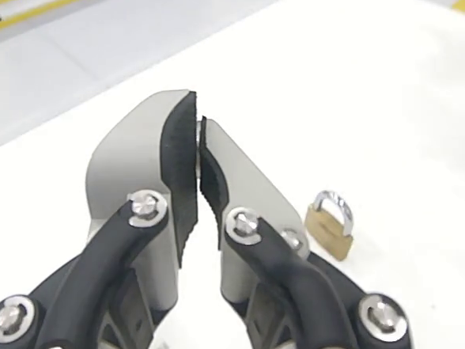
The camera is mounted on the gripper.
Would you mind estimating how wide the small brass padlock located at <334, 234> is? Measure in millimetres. That'd be about 43 mm.
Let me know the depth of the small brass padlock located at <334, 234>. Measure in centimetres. 31 cm.
